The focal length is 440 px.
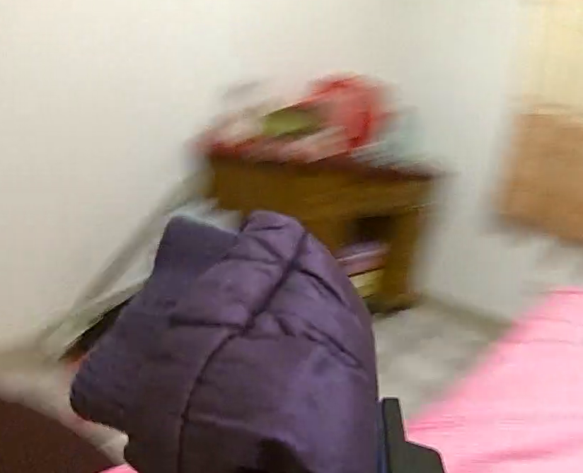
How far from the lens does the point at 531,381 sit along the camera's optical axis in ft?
1.788

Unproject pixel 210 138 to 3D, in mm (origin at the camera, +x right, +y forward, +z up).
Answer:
(-328, 1688, 392)

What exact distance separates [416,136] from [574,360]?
6.097 ft

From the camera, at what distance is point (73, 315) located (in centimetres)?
143.6

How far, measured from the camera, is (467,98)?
6.886ft

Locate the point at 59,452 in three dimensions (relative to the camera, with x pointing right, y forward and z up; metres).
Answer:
(-0.221, 0.321, -0.183)

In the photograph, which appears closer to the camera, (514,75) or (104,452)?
(104,452)

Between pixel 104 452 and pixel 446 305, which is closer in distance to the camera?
pixel 104 452

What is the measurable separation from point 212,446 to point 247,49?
73.92 inches

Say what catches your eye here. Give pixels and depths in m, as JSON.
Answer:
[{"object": "pink knitted blanket", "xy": [574, 407], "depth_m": 0.476}]

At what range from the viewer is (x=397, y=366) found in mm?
1688

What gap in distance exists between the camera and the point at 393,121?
2.230 meters

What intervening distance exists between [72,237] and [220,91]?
0.809m

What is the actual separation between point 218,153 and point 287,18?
77.8cm

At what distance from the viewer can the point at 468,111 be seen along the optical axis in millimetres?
2101

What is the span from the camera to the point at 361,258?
188.9cm

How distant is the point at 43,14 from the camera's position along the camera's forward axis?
109.2 cm

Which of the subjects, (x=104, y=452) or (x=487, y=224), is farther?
(x=487, y=224)
